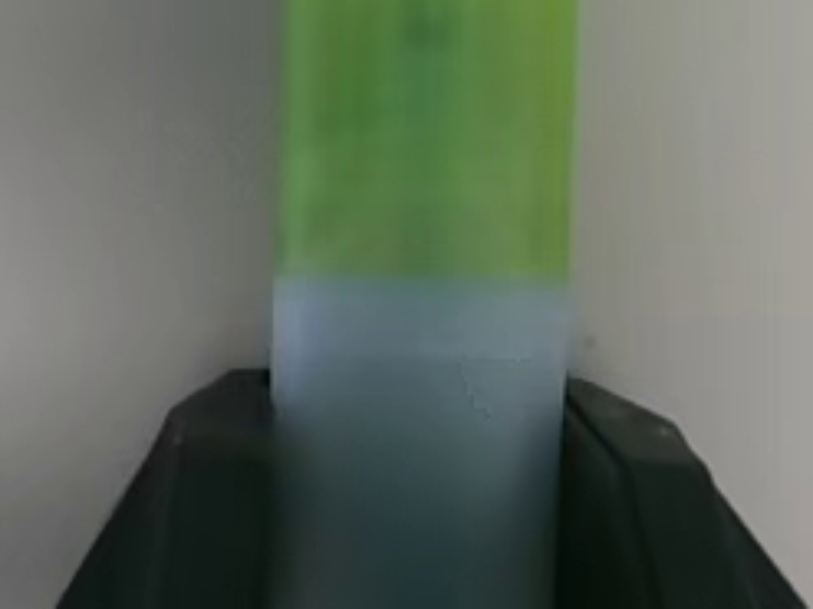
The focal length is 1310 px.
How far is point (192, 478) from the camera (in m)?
0.096
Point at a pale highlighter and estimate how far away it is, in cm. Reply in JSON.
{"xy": [419, 403], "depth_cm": 10.6}
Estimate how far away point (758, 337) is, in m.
0.116
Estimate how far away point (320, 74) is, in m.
0.105
